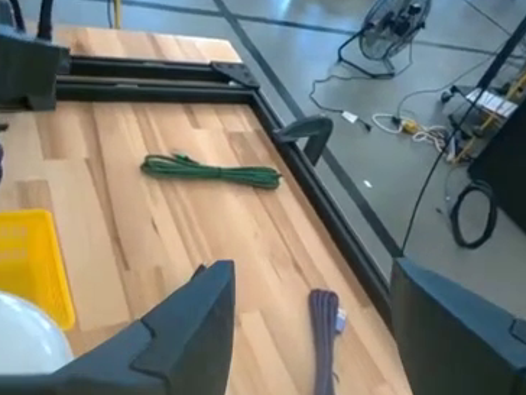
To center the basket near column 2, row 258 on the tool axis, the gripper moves 23 cm left and 13 cm down.
